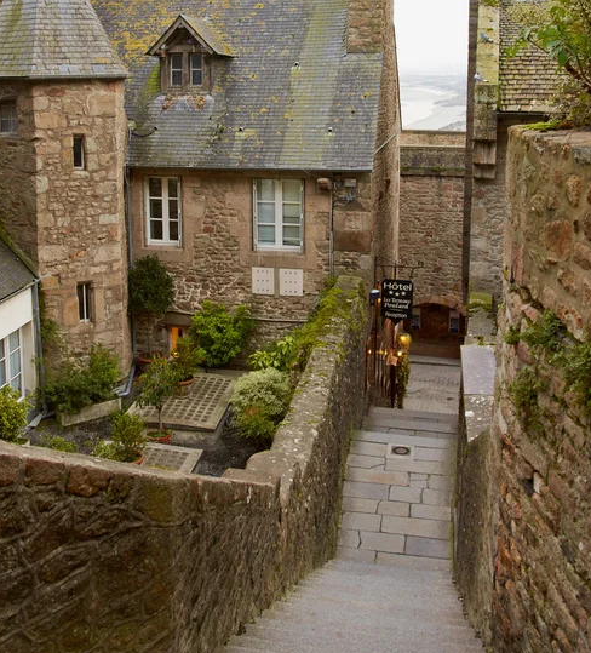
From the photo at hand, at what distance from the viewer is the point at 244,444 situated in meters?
13.8

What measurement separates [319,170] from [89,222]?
3.92m

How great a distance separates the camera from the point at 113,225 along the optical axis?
15144 mm

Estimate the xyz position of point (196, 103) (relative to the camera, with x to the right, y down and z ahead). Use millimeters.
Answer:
(-1784, -4028, 16559)

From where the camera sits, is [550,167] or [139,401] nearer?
[550,167]

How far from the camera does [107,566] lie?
147 inches

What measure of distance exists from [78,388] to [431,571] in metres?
6.65

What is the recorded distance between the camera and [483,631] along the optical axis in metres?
6.12

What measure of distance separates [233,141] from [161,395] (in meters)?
4.74

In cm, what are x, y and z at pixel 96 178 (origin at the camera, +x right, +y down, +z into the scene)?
(-320, -237, 1472)

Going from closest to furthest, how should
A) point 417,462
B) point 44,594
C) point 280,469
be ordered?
point 44,594 < point 280,469 < point 417,462

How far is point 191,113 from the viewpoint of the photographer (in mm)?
16480

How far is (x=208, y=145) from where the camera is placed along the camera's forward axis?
16.0 m

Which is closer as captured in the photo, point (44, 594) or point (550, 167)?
point (44, 594)

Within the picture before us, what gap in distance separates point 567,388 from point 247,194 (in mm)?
12486

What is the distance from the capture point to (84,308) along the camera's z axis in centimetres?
1528

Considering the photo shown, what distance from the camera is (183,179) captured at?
16316 millimetres

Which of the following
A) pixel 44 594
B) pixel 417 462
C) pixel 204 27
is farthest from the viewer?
pixel 204 27

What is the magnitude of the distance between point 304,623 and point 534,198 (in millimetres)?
3400

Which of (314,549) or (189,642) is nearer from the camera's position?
(189,642)

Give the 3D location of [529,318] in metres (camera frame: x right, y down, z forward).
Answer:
(1.25, -0.05, 4.88)

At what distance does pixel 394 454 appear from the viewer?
552 inches

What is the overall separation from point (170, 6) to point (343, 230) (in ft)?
19.3
